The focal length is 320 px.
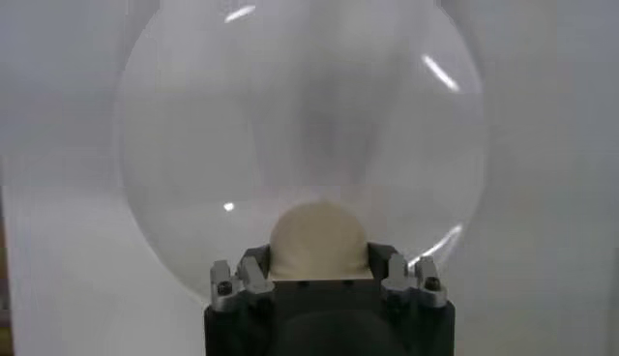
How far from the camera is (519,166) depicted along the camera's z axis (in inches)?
8.27

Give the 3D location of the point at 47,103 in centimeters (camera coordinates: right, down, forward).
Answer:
(-16.9, -5.1, 20.2)

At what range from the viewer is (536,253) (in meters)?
0.216

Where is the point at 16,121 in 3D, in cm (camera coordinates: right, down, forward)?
(-18.9, -4.0, 20.3)

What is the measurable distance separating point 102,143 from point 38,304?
121mm

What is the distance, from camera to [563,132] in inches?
8.28

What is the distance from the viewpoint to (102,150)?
0.204m

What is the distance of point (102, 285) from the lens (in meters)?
0.217

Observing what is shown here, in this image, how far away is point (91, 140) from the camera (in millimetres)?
204

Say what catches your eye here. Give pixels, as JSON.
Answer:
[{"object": "plate", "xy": [291, 116]}]

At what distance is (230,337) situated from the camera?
133mm

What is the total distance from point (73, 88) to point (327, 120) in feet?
0.535

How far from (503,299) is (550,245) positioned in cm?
4.9

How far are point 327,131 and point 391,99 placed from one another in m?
0.046

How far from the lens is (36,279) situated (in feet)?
0.702
